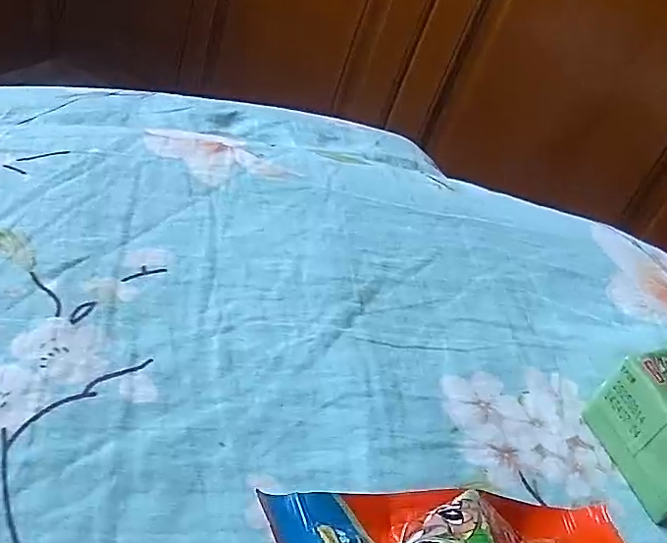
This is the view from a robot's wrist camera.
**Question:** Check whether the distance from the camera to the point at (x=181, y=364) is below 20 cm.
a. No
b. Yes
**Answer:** b.

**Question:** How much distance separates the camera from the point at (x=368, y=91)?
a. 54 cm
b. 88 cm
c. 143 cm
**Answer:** b.

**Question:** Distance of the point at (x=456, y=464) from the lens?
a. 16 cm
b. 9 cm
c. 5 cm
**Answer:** a.

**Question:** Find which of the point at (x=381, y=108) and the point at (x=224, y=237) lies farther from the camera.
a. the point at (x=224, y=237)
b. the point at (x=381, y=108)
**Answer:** b.

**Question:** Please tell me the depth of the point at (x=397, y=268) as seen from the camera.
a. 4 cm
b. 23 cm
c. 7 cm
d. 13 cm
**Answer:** b.

